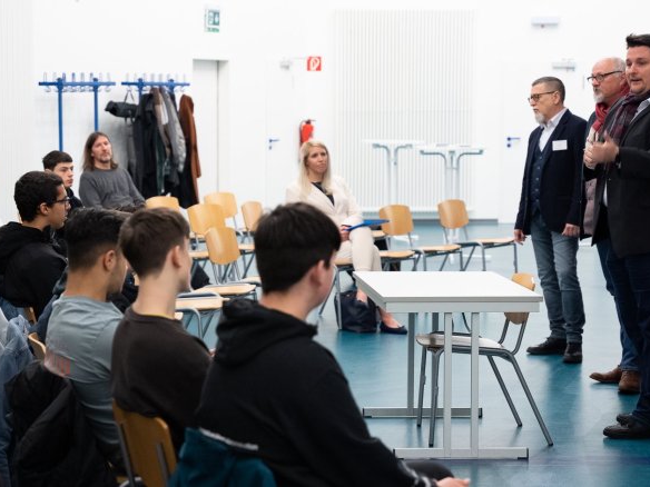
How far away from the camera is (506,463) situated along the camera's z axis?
15.2 ft

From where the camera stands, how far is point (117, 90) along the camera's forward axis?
11.3 metres

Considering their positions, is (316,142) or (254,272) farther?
(254,272)

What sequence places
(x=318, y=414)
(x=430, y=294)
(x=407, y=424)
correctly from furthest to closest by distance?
1. (x=407, y=424)
2. (x=430, y=294)
3. (x=318, y=414)

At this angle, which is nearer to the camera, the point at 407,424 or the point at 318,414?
the point at 318,414

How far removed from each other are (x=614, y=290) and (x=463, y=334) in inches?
32.0

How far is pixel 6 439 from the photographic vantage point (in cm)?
340

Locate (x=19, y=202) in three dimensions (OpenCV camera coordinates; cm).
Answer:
(-130, -17, 483)

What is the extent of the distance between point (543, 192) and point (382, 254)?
197cm

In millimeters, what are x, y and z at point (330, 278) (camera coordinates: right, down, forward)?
(11, 77, 2514)

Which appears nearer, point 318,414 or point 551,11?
point 318,414

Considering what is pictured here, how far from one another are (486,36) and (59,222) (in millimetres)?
10567

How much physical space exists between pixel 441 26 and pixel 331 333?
7.82m

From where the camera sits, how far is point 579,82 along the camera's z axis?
1464cm

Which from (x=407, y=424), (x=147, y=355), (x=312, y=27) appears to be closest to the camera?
(x=147, y=355)

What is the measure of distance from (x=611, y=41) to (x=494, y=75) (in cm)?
152

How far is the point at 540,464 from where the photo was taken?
15.2ft

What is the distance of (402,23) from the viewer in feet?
47.6

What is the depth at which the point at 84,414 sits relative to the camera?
3094 millimetres

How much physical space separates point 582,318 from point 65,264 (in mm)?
3160

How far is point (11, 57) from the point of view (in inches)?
386

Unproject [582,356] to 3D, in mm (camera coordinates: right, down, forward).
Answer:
(1522, 668, 6756)

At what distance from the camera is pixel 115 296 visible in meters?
4.39
